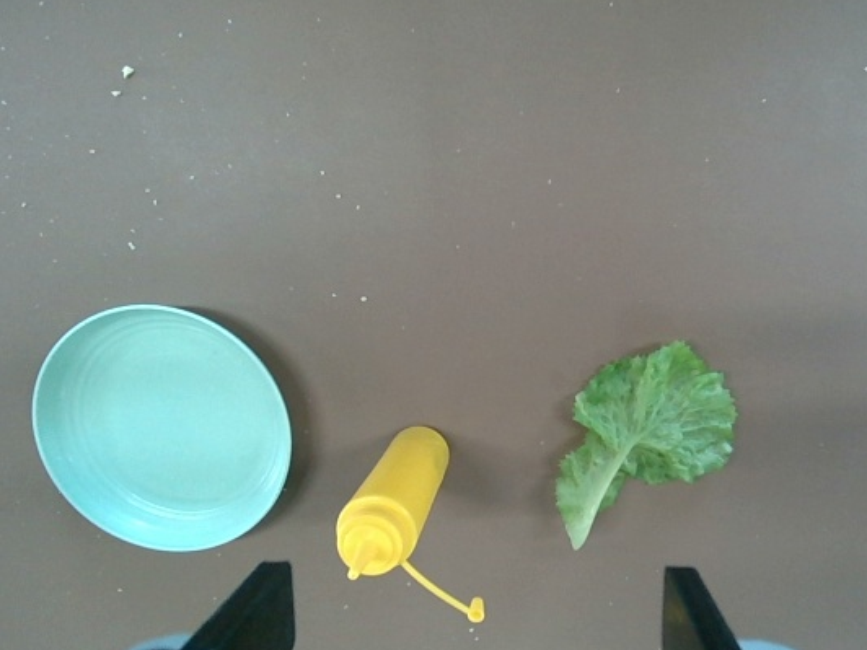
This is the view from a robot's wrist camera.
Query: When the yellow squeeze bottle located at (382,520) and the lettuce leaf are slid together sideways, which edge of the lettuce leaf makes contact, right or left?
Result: Left
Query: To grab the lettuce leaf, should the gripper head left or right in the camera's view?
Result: Right
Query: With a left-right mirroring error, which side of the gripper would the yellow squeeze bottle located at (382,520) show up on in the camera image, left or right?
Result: Right
